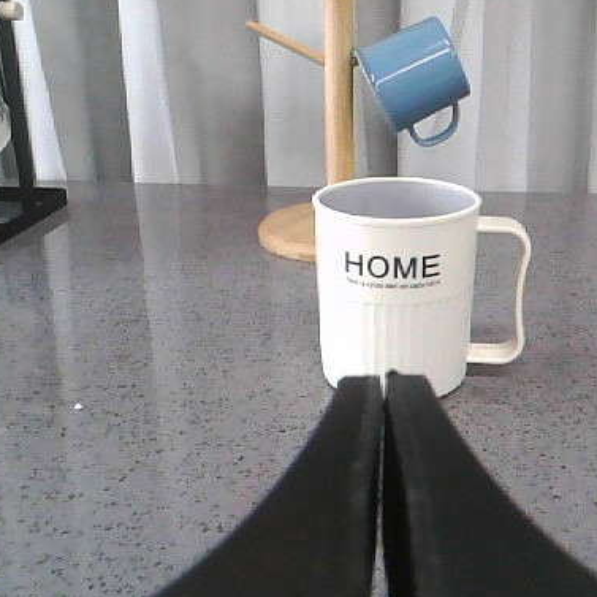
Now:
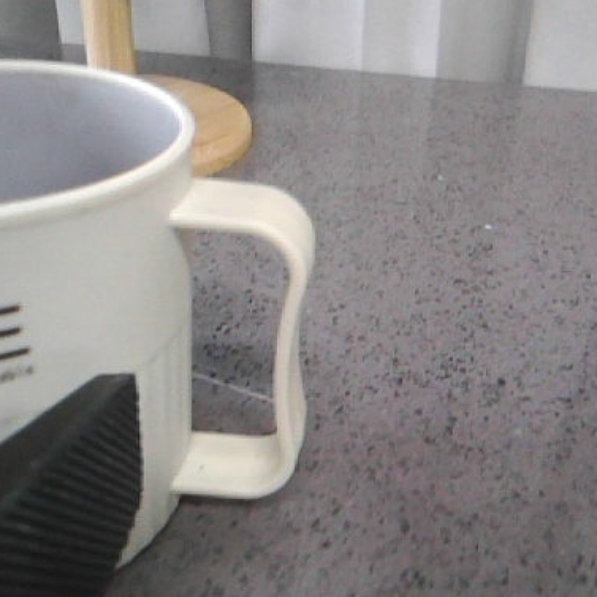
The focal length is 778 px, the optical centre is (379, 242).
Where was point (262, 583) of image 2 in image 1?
[514, 398]
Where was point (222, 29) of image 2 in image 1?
[377, 170]
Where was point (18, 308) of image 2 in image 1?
[439, 255]
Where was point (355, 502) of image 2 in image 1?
[547, 374]
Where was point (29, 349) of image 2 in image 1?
[439, 273]
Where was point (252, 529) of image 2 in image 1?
[502, 383]
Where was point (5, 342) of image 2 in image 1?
[432, 269]
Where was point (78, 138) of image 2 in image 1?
[408, 208]
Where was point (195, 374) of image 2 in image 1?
hidden
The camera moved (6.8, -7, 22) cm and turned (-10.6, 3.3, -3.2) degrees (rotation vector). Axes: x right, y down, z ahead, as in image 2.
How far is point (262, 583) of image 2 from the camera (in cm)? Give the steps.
Match in image 1: (514, 398)
Lens distortion: small
Without the rotation = (514, 398) rotated by (10.6, -3.3, 3.2) degrees = (461, 257)
Disparity in y = 257 - 583 = -326 px
Pixels from centre = 257 - 242 = 15 px
Depth = (focal length * move down - pixels from centre * move ahead) / disparity = (778 * (-7) - 15 * 22) / (-326) = (-5446 - 330) / (-326) = -5776 / (-326) = 17.7 cm
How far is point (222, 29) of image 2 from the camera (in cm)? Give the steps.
Match in image 1: (377, 170)
Lens distortion: small
Without the rotation = (377, 170) rotated by (10.6, -3.3, 3.2) degrees = (339, 19)
Disparity in x = 339 - 222 = 117 px
Pixels from centre = 339 - 379 = -40 px
Depth = (focal length * move right - pixels from centre * move ahead) / disparity = (778 * 6.8 - (-40) * 22) / 117 = (5290.4 - (-880)) / 117 = 6170.4 / 117 = 52.7 cm
